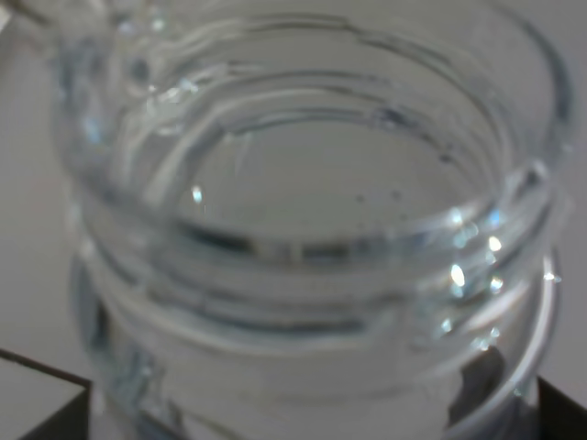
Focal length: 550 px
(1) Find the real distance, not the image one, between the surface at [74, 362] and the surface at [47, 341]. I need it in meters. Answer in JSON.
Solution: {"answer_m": 0.018}
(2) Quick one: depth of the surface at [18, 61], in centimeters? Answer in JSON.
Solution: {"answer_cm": 33.0}
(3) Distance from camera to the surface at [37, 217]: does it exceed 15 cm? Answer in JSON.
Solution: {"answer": true}
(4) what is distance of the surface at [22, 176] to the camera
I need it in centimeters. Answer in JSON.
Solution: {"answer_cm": 31.6}
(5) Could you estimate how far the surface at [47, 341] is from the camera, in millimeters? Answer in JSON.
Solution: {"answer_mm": 285}
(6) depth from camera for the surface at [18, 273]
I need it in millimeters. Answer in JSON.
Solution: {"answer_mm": 297}
